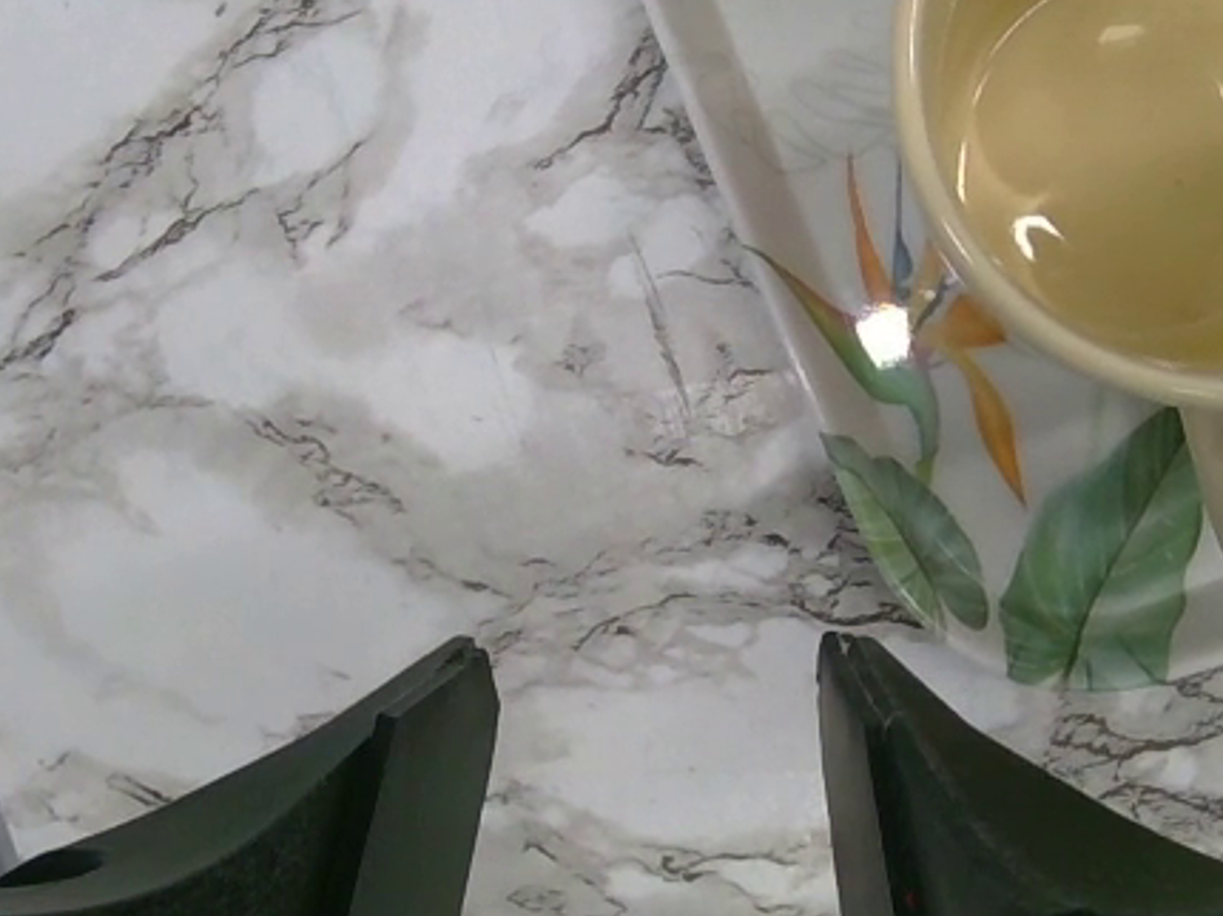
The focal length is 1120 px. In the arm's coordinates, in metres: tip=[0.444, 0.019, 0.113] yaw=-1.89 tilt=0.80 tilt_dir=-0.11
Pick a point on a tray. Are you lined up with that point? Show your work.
Tray: at (1022, 499)
Spot straight below the gripper: (762, 565)
Gap right in the image ≈ 0.054 m
Gap up in the image ≈ 0.015 m
Image right, in the arm's axes = (cos(yaw), sin(yaw)) = (cos(-1.89), sin(-1.89)) = (-0.314, -0.949)
Image up, in the arm's axes = (-sin(yaw), cos(yaw)) = (0.949, -0.314)
Move = gap right × image right + gap up × image up = 0.054 × (-0.314, -0.949) + 0.015 × (0.949, -0.314) = (-0.003, -0.056) m
Goal = tip + move = (0.444, 0.019) + (-0.003, -0.056) = (0.441, -0.037) m
Distance to move = √((-0.003)² + (-0.056)²) = 0.056 m
Lined up (within 0.02 m)? 0.056 ≥ 0.02, so no
